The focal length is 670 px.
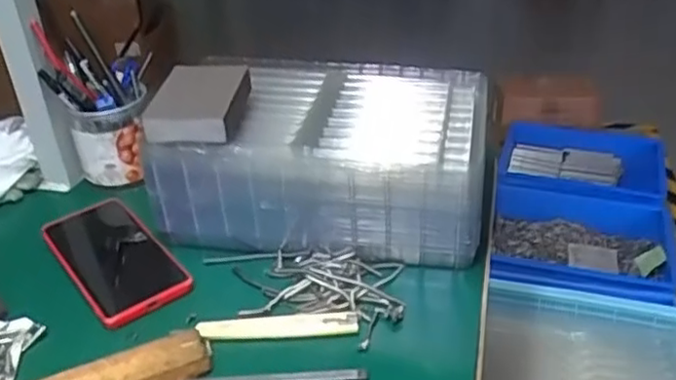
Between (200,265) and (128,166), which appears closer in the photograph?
(200,265)

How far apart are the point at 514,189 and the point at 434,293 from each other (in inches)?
45.03

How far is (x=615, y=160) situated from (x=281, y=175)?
153.5 centimetres

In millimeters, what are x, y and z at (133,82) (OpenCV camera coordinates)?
(-200, -106, 659)

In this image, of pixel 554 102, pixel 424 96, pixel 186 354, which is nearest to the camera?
pixel 186 354

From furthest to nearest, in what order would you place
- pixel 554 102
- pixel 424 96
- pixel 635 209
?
pixel 554 102, pixel 635 209, pixel 424 96

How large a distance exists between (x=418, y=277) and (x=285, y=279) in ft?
0.360

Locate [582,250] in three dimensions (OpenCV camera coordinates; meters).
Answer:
(0.559, 0.139, 1.534)

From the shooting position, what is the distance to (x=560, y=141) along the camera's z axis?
1864mm

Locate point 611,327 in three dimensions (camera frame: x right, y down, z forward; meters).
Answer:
(0.350, 0.176, 0.861)

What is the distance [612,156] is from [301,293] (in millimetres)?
1532

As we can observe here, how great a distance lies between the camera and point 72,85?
0.606 m

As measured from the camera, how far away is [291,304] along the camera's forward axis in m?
0.525

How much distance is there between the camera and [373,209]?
537 millimetres

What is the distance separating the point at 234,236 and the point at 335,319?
12.4cm

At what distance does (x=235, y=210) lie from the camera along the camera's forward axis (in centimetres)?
55.8

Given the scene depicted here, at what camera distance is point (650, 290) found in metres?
1.329

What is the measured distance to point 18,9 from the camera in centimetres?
56.9

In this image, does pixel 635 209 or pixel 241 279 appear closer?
pixel 241 279

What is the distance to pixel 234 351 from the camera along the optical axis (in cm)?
49.8

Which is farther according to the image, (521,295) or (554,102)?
(554,102)

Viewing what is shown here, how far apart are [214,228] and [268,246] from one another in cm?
4.8

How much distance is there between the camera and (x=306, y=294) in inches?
20.85
